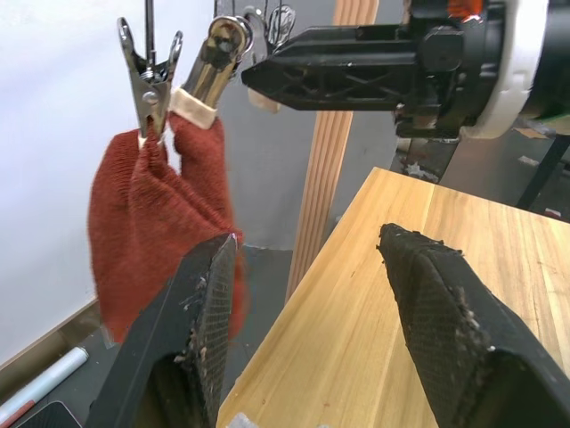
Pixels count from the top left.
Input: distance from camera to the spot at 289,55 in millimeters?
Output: The depth is 135 mm.
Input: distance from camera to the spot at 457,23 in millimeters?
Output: The depth is 118 mm.
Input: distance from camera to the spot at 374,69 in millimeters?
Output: The depth is 126 mm.
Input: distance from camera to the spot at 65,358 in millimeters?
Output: The depth is 873 mm.
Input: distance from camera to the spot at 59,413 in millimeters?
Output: The depth is 775 mm.
